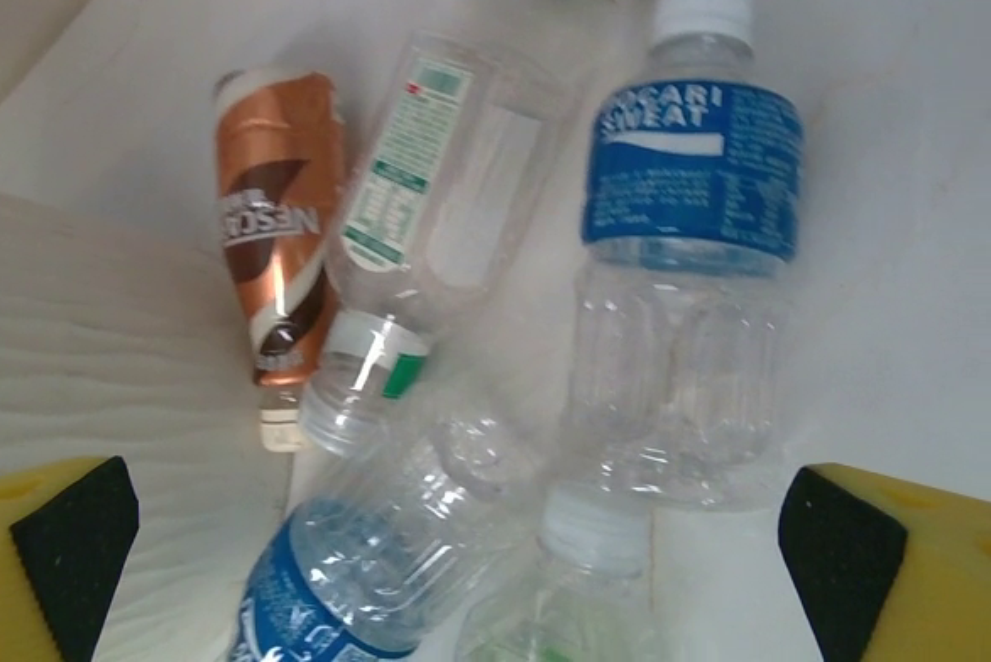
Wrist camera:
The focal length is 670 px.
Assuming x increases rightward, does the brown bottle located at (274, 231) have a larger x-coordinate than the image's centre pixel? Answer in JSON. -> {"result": "no"}
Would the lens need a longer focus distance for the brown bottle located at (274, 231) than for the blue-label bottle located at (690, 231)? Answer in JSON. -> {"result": "yes"}
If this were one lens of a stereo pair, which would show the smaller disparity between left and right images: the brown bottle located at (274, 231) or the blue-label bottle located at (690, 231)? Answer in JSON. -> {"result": "the brown bottle"}
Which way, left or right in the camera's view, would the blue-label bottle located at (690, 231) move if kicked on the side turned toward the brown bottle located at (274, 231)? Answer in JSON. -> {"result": "right"}
